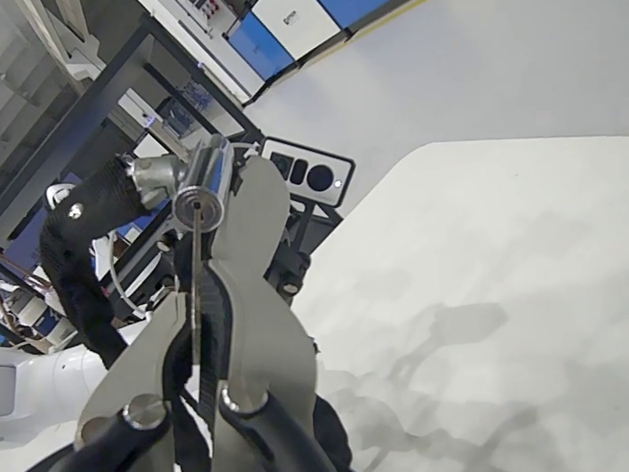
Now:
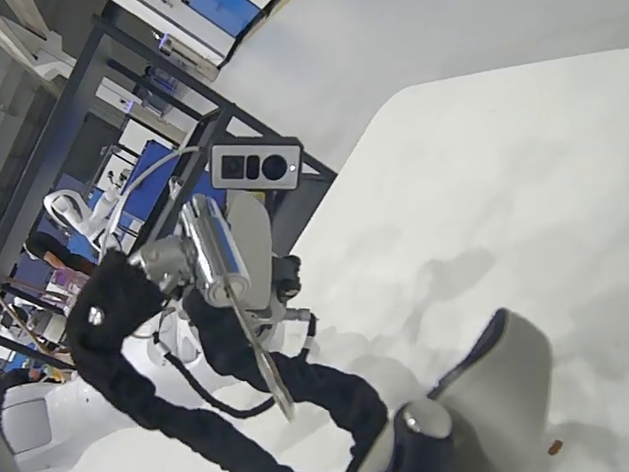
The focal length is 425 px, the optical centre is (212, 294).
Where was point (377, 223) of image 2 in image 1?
[382, 264]
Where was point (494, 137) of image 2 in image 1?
[511, 201]
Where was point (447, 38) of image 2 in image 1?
[465, 120]
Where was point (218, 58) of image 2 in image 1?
[244, 96]
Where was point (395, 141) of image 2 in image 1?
[412, 192]
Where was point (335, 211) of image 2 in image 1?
[340, 249]
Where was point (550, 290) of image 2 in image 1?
[551, 349]
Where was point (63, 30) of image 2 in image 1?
[102, 36]
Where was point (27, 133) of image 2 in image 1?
[44, 124]
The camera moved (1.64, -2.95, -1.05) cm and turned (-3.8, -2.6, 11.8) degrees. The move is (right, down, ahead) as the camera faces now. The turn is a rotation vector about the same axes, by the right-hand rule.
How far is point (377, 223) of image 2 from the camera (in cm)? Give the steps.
Match in image 1: (382, 264)
Lens distortion: small
With the camera's turn undone = (382, 264) rotated by (3.8, 2.6, -11.8) degrees = (393, 198)
Parallax in y = 198 − 223 = -25 px
Pixels from centre = 198 − 294 = -96 px
Depth = (focal length × move down − pixels from centre × move ahead) / parallax = (425 × (-2.95) − (-96) × (-1.05)) / (-25) = (-1253.75 − 100.8) / (-25) = -1354.55 / (-25) = 54.2 cm
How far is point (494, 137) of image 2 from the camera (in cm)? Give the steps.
Match in image 1: (511, 201)
Lens distortion: too large to triangulate
Depth ≈ 41.4 cm
